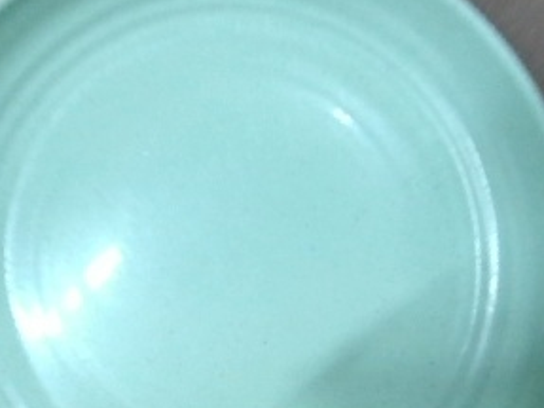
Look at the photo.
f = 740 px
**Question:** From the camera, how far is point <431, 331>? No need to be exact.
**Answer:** Approx. 8 in.

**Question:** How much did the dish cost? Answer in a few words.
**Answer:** Can't tell from the photo.

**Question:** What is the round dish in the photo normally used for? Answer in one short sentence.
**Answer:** It is normally used for holding or serving food.

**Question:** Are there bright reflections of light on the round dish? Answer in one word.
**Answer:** Yes

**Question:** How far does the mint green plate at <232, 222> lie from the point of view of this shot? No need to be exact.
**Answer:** Approx. 8 in.

